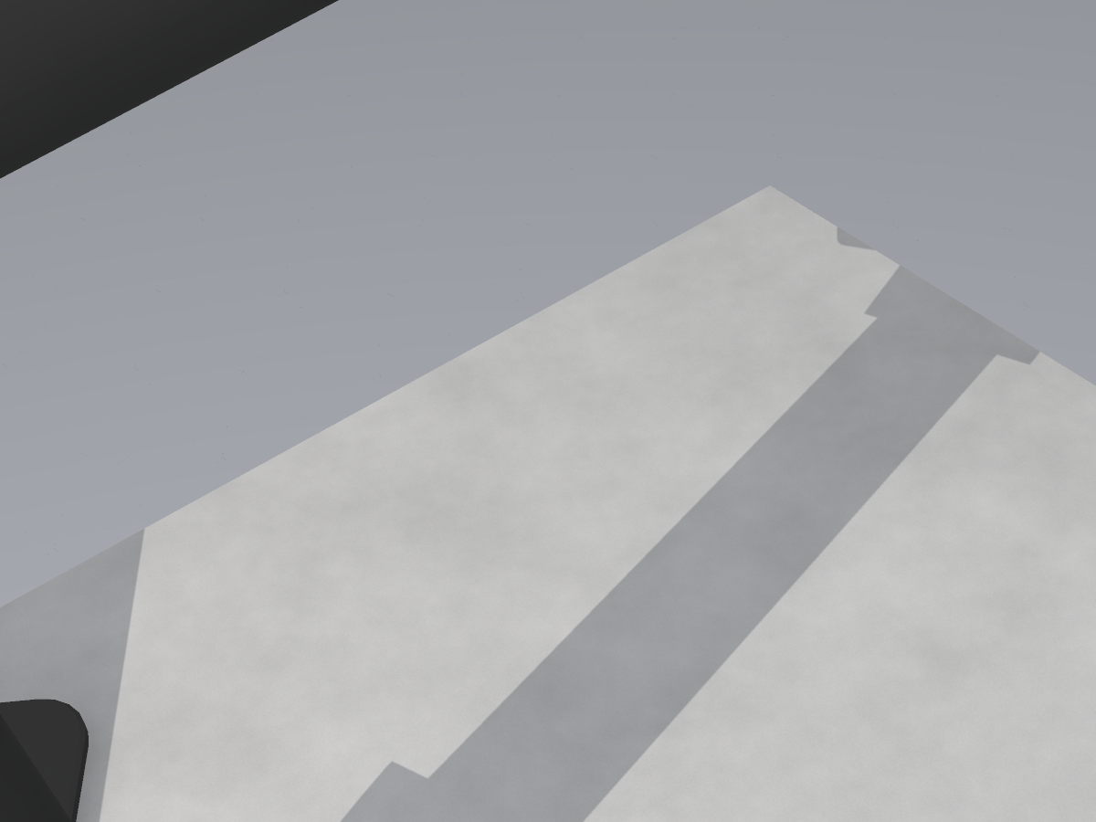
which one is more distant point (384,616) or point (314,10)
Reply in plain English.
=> I think point (384,616).
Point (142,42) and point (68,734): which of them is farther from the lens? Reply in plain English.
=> Point (68,734), it's more distant.
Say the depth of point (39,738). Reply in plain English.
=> I'd estimate 85.5 cm.
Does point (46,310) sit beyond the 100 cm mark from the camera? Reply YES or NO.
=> YES
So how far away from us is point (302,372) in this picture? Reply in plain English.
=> Looks like 231.1 cm.
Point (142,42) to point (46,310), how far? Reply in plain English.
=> ~210.1 cm
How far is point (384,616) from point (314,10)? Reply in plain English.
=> About 47.3 cm, straight-line.
